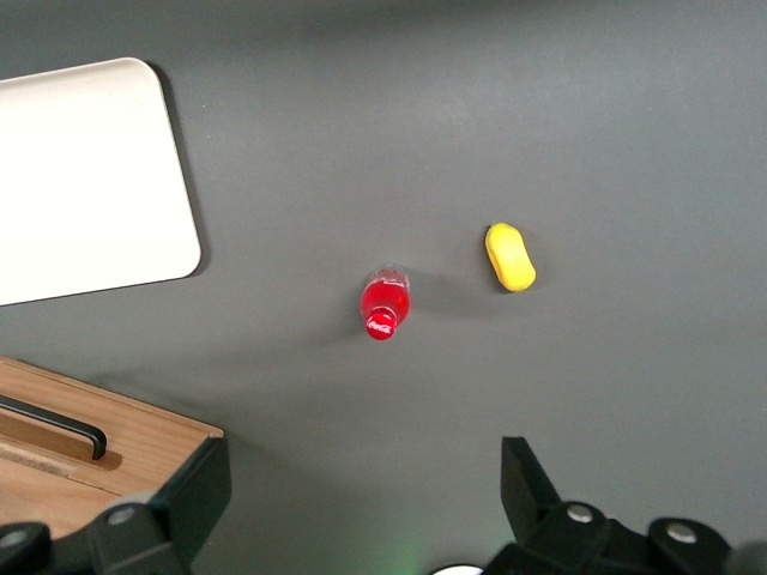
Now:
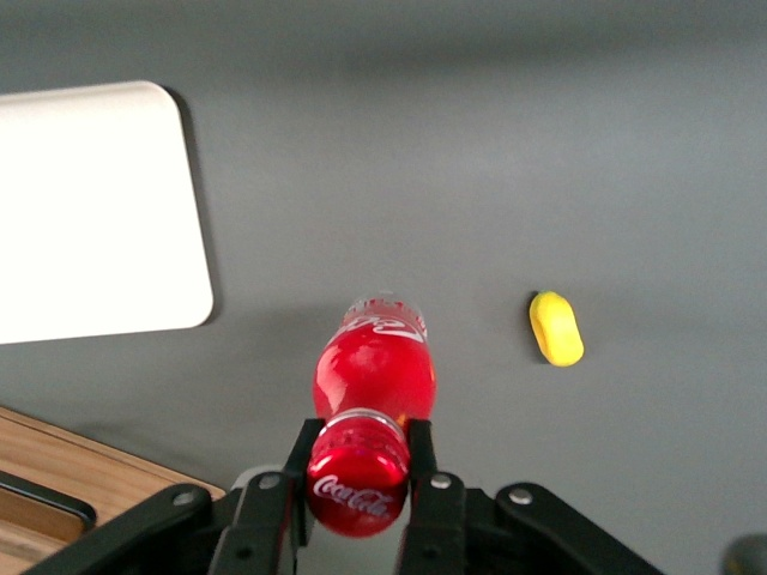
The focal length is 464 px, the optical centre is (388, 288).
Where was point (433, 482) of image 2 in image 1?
on the gripper
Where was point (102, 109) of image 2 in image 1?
[92, 85]
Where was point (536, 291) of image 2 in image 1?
[490, 224]
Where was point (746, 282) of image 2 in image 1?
[685, 204]
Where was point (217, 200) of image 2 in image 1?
[198, 160]
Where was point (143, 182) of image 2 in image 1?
[132, 148]
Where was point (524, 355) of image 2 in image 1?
[484, 284]
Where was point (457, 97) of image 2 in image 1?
[404, 51]
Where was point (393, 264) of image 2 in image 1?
[359, 207]
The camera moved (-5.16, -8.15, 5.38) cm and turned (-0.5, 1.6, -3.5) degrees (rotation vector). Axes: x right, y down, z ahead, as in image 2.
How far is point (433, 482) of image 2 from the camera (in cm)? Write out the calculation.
Match in image 1: it moves with the camera, so can't triangulate
Estimated depth ≈ 10.7 cm
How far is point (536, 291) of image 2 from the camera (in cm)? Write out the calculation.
Match in image 1: (490, 224)
Lens distortion: small
Corrected for the turn = (490, 224) rotated by (0.5, -1.6, 3.5) degrees = (480, 226)
Shift in y = 226 − 291 = -65 px
Pixels from centre = 226 − 288 = -62 px
Depth = (focal length × move down − pixels from centre × move ahead) / shift = (464 × (-8.15) − (-62) × 5.38) / (-65) = (-3781.6 − (-333.56)) / (-65) = -3448.04 / (-65) = 53.0 cm
